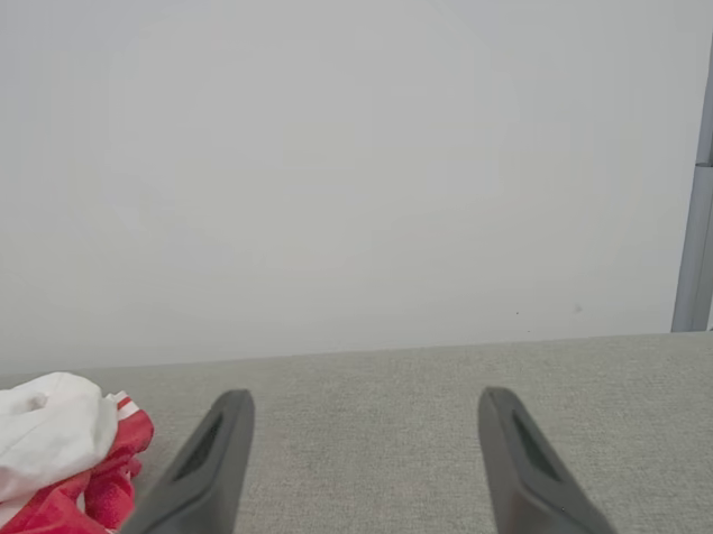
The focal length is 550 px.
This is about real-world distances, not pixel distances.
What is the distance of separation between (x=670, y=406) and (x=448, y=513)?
16.9cm

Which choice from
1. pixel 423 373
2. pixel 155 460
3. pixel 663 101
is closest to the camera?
pixel 155 460

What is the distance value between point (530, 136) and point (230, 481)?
1.757ft

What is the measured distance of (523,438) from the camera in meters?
0.089

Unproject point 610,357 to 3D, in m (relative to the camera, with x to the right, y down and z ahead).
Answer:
(0.189, 0.068, 0.414)

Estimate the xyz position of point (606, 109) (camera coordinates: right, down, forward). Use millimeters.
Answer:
(240, -151, 550)

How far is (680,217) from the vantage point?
0.580 m

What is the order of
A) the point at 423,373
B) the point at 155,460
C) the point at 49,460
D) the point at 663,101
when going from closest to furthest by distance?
1. the point at 49,460
2. the point at 155,460
3. the point at 423,373
4. the point at 663,101

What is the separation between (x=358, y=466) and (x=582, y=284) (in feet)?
1.286

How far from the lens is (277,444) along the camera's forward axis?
0.345 metres

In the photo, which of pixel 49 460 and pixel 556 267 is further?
pixel 556 267

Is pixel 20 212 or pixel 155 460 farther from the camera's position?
pixel 20 212

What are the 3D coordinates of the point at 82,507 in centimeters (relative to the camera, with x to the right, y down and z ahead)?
(-12.6, 11.1, 24.8)

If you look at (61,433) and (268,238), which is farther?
(268,238)

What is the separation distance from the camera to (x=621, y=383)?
1.236 ft

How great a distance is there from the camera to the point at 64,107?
0.570 meters

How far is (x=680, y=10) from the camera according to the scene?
1.696 ft

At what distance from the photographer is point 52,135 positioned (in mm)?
580

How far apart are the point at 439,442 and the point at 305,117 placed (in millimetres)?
359

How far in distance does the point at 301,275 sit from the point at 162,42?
0.876 feet

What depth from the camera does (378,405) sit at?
1.242 feet

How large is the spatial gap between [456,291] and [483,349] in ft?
0.580

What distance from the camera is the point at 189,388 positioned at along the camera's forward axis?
43.8 centimetres
